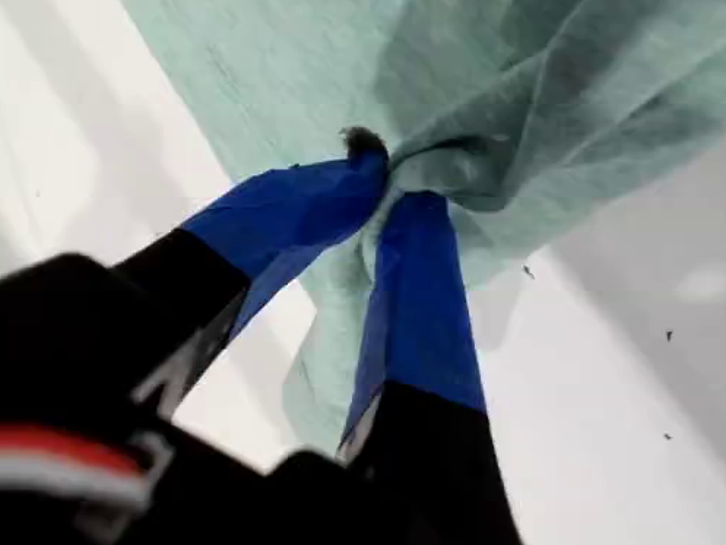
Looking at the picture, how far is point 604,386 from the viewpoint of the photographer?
0.20 metres

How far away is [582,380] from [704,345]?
0.120ft

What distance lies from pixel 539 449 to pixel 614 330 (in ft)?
0.16

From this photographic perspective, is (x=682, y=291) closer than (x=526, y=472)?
Yes

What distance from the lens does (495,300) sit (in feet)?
0.68

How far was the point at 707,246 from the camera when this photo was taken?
163 mm

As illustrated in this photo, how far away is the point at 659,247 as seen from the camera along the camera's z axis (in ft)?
0.56

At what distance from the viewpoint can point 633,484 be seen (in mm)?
200

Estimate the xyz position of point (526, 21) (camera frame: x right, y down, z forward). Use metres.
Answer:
(0.039, -0.060, 0.167)

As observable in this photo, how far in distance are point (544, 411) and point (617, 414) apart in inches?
0.89

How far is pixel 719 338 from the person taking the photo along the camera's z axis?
169mm

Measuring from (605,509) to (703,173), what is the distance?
0.342 ft

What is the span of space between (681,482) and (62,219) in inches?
11.89

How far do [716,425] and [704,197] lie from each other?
0.194 ft

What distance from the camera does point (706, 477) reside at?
0.18m

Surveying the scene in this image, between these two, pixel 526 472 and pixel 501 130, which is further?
pixel 526 472

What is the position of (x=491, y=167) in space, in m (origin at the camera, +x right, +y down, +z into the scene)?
(0.029, -0.024, 0.162)

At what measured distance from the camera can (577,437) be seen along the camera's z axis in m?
0.21

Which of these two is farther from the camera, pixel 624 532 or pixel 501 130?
pixel 624 532

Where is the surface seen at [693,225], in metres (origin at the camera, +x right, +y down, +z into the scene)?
(0.076, -0.011, 0.164)

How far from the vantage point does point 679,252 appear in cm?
16.8
